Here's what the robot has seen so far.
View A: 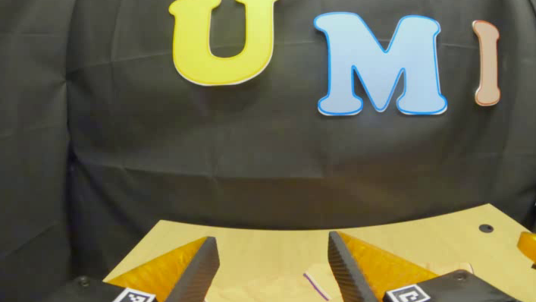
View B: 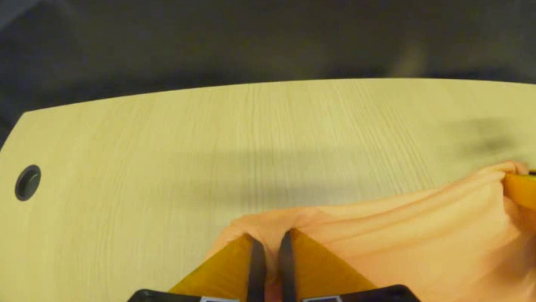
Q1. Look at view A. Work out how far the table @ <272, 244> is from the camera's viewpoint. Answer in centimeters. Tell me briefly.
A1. 63.7 cm, roughly.

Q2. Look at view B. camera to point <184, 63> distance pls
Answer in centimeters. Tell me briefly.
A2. 30.6 cm.

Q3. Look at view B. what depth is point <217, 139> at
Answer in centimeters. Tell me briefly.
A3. Maybe 25.8 cm.

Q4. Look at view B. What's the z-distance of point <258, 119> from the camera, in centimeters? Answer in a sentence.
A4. I'd estimate 27.4 cm.

